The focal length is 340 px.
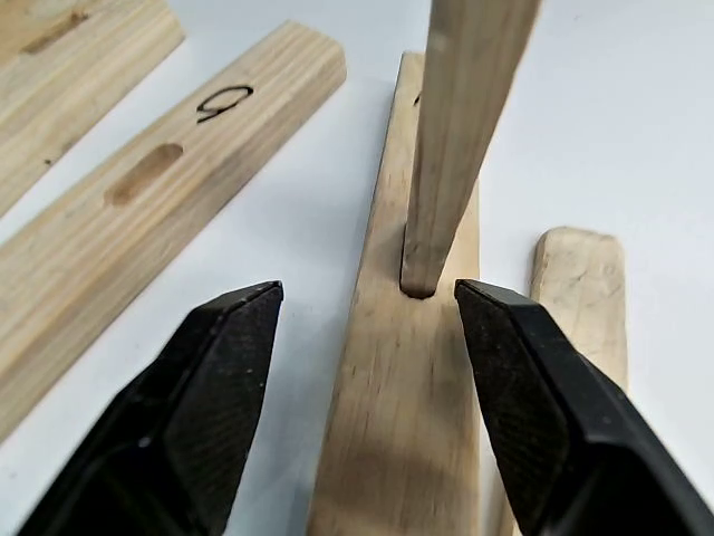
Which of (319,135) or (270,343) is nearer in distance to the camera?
(270,343)

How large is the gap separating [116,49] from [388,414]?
22.5 cm

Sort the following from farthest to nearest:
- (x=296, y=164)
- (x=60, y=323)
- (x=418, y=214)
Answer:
(x=296, y=164)
(x=60, y=323)
(x=418, y=214)

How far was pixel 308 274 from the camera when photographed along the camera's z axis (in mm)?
129

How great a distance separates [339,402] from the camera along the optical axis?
0.095 m

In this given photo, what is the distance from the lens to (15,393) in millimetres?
103

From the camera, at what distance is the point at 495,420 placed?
0.077 meters

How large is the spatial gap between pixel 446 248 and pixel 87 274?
116mm

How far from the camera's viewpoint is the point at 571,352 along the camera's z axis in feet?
0.198

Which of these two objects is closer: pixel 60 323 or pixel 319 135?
pixel 60 323

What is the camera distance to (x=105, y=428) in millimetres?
56

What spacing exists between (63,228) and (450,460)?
0.149m

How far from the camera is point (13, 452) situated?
102 millimetres

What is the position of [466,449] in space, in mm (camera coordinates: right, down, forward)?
(27, 45, 90)

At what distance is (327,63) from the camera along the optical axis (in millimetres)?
169

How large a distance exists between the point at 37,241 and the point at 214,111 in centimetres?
8.4

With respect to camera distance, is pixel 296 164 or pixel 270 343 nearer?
pixel 270 343

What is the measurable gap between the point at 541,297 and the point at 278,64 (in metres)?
0.159

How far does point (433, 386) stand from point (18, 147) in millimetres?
202

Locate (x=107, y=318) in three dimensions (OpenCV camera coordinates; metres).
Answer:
(-0.091, 0.014, 0.120)

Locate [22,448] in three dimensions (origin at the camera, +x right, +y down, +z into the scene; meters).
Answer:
(-0.106, 0.052, 0.103)

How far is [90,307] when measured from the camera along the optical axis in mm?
114

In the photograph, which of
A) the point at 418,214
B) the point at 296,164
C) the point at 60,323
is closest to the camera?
the point at 418,214
